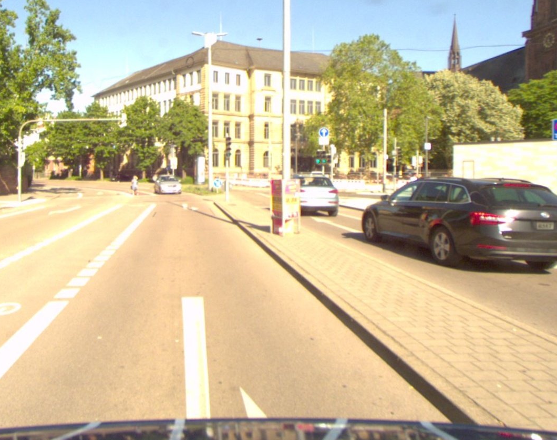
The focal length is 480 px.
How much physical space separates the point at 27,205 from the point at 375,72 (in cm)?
5219

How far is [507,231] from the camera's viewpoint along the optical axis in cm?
772

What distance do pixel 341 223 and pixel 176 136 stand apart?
52052 millimetres

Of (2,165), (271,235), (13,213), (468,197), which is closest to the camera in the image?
(468,197)

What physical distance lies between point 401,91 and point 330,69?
10.2 metres

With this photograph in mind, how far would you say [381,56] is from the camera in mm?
66583

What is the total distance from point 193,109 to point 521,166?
53269 mm

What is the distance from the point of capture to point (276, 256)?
9.16 meters

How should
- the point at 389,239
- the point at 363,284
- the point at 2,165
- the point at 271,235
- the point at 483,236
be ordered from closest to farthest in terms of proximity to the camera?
the point at 363,284 → the point at 483,236 → the point at 389,239 → the point at 271,235 → the point at 2,165

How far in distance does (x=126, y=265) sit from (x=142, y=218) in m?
9.27

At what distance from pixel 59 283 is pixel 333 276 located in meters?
4.25

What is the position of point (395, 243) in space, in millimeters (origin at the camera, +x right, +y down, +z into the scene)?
(2125, 417, 10081)

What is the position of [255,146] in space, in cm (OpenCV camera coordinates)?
(-458, -1236, 7977)

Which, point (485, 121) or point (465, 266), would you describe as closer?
point (465, 266)

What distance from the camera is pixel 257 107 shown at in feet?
260

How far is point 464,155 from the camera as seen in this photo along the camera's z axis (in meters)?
21.6

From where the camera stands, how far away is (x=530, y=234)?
7805 millimetres

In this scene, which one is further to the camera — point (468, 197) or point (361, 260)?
point (361, 260)

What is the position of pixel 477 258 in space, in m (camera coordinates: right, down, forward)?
(2.76, 0.51, 7.80)

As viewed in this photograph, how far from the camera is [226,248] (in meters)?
10.8

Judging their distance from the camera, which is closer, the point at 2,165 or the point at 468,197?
the point at 468,197

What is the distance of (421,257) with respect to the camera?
10385 mm

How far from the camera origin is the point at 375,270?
314 inches
